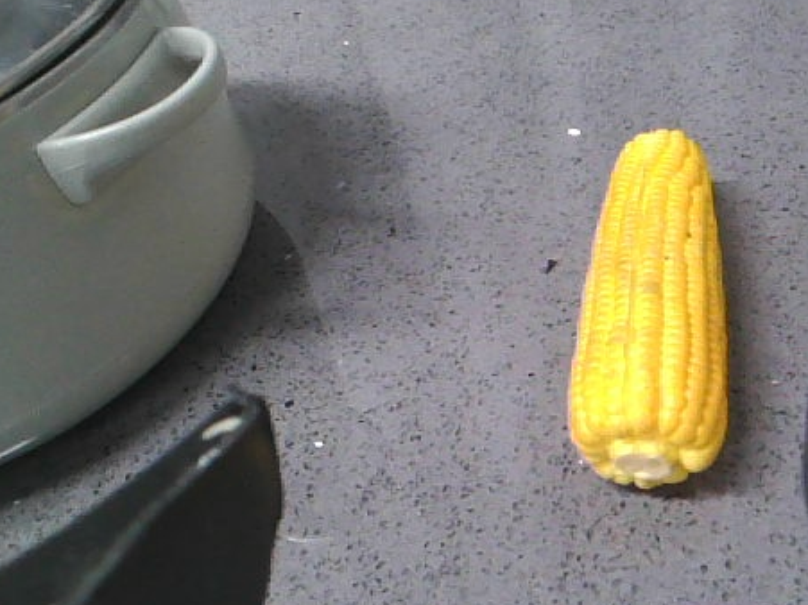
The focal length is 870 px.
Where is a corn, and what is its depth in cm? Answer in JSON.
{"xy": [649, 362], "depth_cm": 27.5}
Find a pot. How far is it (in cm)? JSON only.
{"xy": [104, 165], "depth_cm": 28.4}
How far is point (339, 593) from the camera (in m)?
0.28
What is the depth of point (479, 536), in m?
0.29
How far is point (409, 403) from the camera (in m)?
0.33
